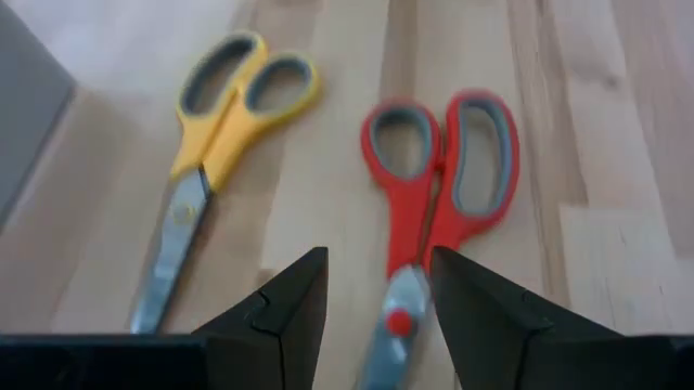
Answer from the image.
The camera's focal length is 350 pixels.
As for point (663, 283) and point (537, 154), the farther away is point (537, 154).
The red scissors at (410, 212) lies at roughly 6 inches from the camera.
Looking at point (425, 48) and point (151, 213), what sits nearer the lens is point (151, 213).
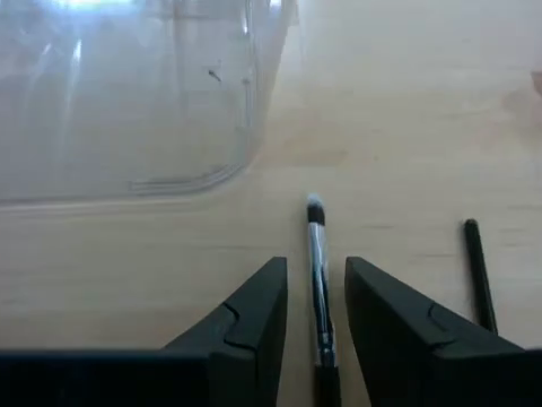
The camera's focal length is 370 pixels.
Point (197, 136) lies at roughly 5 inches from the camera.
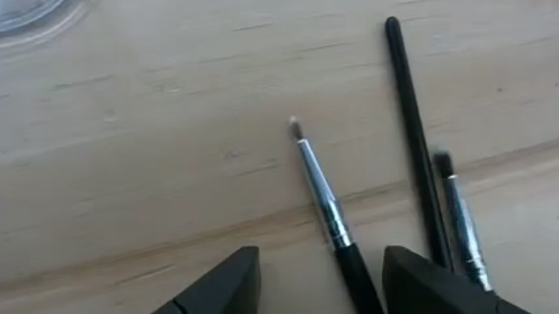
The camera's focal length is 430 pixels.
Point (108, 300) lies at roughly 4 inches from the camera.
